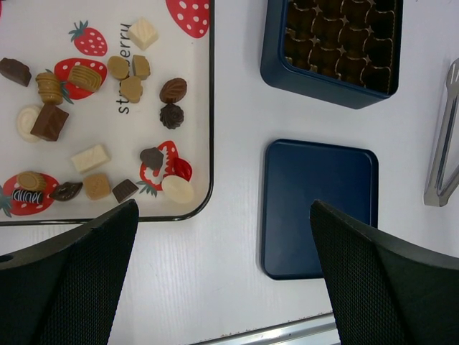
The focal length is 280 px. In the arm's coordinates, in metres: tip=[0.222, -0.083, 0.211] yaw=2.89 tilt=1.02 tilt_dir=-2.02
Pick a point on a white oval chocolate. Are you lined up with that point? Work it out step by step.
White oval chocolate: at (177, 188)
Where the gripper would land if lowered vertically: (176, 207)
Error right in the image ≈ 0.000 m
Error up in the image ≈ 0.022 m
Image right, in the arm's axes = (cos(yaw), sin(yaw)) = (cos(2.89), sin(2.89)) = (-0.969, 0.249)
Image up, in the arm's axes = (-sin(yaw), cos(yaw)) = (-0.249, -0.969)
Move = error right × image right + error up × image up = 0.000 × (-0.969, 0.249) + 0.022 × (-0.249, -0.969) = (-0.005, -0.021) m
Goal = tip + move = (0.222, -0.083) + (-0.005, -0.021) = (0.217, -0.104) m
Distance to move = √((-0.005)² + (-0.021)²) = 0.022 m
Lined up (within 0.02 m)? 0.022 ≥ 0.02, so no
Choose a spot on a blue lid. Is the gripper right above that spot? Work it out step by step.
Blue lid: at (305, 172)
Where the gripper would land if lowered vertically: (176, 207)
Error right in the image ≈ 0.179 m
Error up in the image ≈ 0.049 m
Image right, in the arm's axes = (cos(yaw), sin(yaw)) = (cos(2.89), sin(2.89)) = (-0.969, 0.249)
Image up, in the arm's axes = (-sin(yaw), cos(yaw)) = (-0.249, -0.969)
Move = error right × image right + error up × image up = 0.179 × (-0.969, 0.249) + 0.049 × (-0.249, -0.969) = (-0.186, -0.003) m
Goal = tip + move = (0.222, -0.083) + (-0.186, -0.003) = (0.036, -0.086) m
Distance to move = √((-0.186)² + (-0.003)²) = 0.186 m
Lined up (within 0.02 m)? 0.186 ≥ 0.02, so no
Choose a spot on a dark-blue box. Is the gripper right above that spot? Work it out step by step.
Dark-blue box: at (281, 73)
Where the gripper would land if lowered vertically: (176, 207)
Error right in the image ≈ 0.122 m
Error up in the image ≈ 0.167 m
Image right, in the arm's axes = (cos(yaw), sin(yaw)) = (cos(2.89), sin(2.89)) = (-0.969, 0.249)
Image up, in the arm's axes = (-sin(yaw), cos(yaw)) = (-0.249, -0.969)
Move = error right × image right + error up × image up = 0.122 × (-0.969, 0.249) + 0.167 × (-0.249, -0.969) = (-0.160, -0.131) m
Goal = tip + move = (0.222, -0.083) + (-0.160, -0.131) = (0.062, -0.214) m
Distance to move = √((-0.160)² + (-0.131)²) = 0.207 m
Lined up (within 0.02 m)? 0.207 ≥ 0.02, so no
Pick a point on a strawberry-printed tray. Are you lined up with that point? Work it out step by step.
Strawberry-printed tray: at (53, 36)
Where the gripper would land if lowered vertically: (176, 207)
Error right in the image ≈ -0.138 m
Error up in the image ≈ 0.186 m
Image right, in the arm's axes = (cos(yaw), sin(yaw)) = (cos(2.89), sin(2.89)) = (-0.969, 0.249)
Image up, in the arm's axes = (-sin(yaw), cos(yaw)) = (-0.249, -0.969)
Move = error right × image right + error up × image up = -0.138 × (-0.969, 0.249) + 0.186 × (-0.249, -0.969) = (0.087, -0.215) m
Goal = tip + move = (0.222, -0.083) + (0.087, -0.215) = (0.309, -0.298) m
Distance to move = √(0.087² + (-0.215)²) = 0.232 m
Lined up (within 0.02 m)? 0.232 ≥ 0.02, so no
